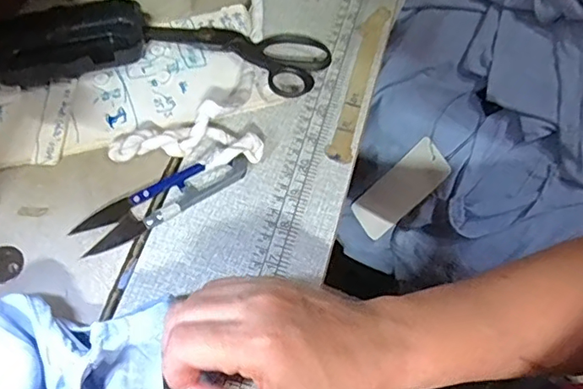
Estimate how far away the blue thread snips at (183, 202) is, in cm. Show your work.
Endpoints: (81, 256), (245, 173)
Physical size ≈ 11.8 cm
Size in pixels = √((245 − 81)² + (256 − 173)²) = 184 px
Focal length ≈ 540 px
Distance from the camera = focal length × physical size ÷ size in pixels = 540 × 11.8 ÷ 184 = 34.6 cm
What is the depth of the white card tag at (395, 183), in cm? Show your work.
Endpoints: (361, 226), (440, 152)
Physical size ≈ 11.2 cm
Size in pixels = √((440 − 361)² + (226 − 152)²) = 108 px
Distance from the camera = focal length × physical size ÷ size in pixels = 540 × 11.2 ÷ 108 = 56.0 cm
